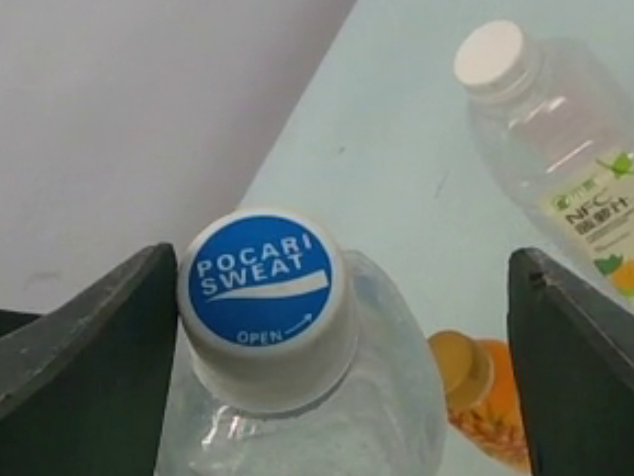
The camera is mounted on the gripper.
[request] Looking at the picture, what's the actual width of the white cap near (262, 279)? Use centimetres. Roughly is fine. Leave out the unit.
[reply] 3
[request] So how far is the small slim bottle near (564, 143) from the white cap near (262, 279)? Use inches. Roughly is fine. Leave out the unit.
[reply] 12
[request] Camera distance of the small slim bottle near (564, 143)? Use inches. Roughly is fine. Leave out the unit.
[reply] 17
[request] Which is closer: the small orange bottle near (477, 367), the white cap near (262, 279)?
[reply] white cap
